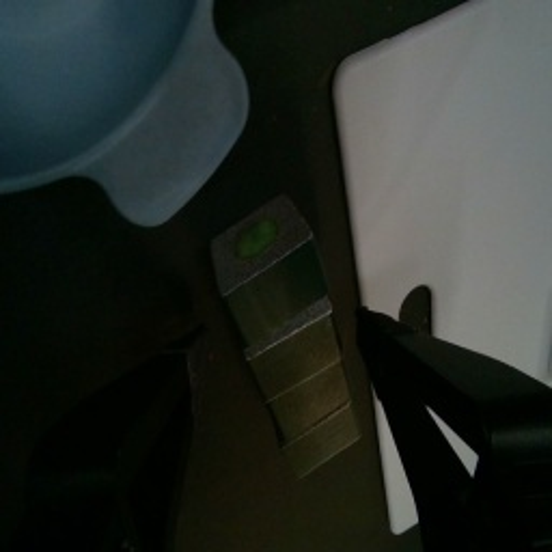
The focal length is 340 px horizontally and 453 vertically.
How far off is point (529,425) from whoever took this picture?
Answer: 0.07 m
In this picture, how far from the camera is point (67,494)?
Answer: 0.07 m
